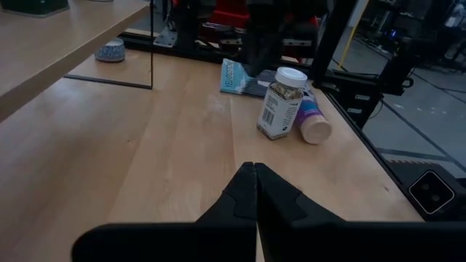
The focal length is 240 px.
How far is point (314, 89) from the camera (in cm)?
61.2
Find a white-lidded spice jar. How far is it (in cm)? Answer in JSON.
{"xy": [284, 94], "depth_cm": 34.1}
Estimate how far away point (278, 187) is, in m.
0.078
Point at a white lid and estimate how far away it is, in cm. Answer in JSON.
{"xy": [290, 76], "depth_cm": 33.0}
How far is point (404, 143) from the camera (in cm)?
225.9
